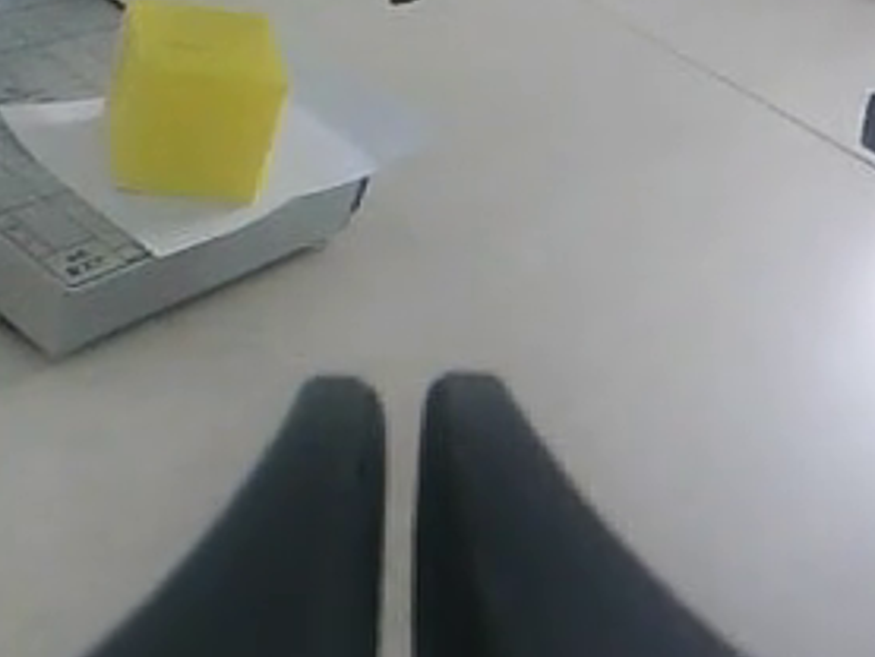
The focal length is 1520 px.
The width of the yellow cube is 69mm.
